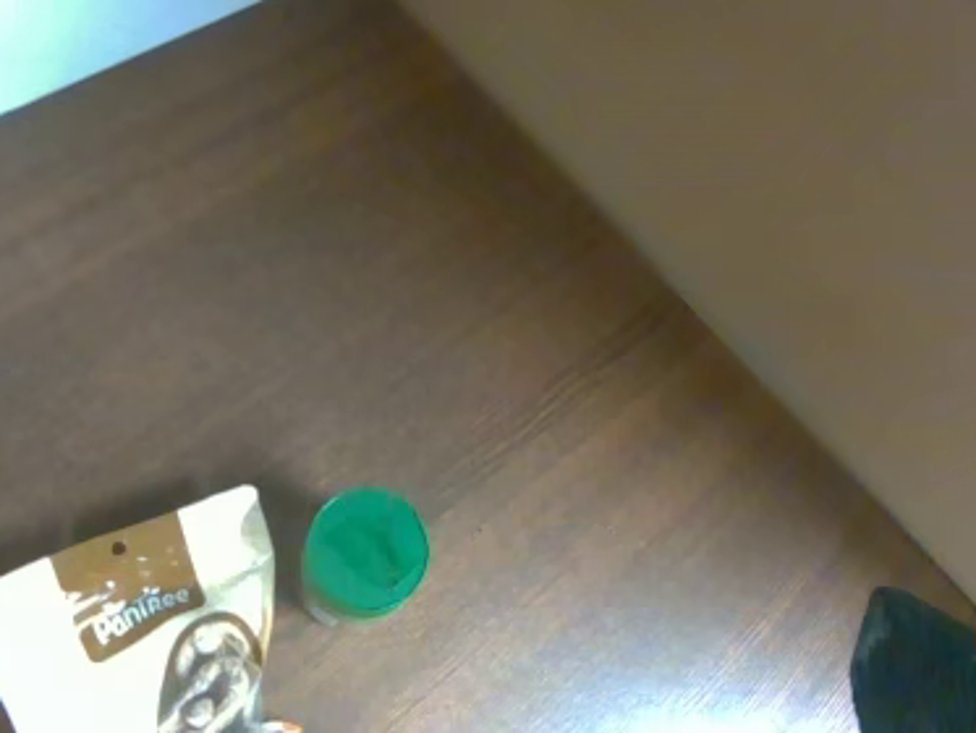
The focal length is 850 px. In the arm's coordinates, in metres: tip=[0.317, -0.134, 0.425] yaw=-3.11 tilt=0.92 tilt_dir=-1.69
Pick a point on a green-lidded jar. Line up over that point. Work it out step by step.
Green-lidded jar: at (367, 537)
Where the gripper would land: (277, 729)
Offset right in the image ≈ 0.037 m
Offset up in the image ≈ 0.093 m
Image right, in the arm's axes = (cos(yaw), sin(yaw)) = (cos(-3.11), sin(-3.11)) = (-1.000, -0.032)
Image up, in the arm's axes = (-sin(yaw), cos(yaw)) = (0.032, -1.000)
Move = offset right × image right + offset up × image up = 0.037 × (-1.000, -0.032) + 0.093 × (0.032, -1.000) = (-0.034, -0.094) m
New position = tip + move = (0.317, -0.134) + (-0.034, -0.094) = (0.283, -0.228) m
Distance to move = √((-0.034)² + (-0.094)²) = 0.100 m
Lined up to begin with (within 0.02 m)? 0.100 ≥ 0.02, so no
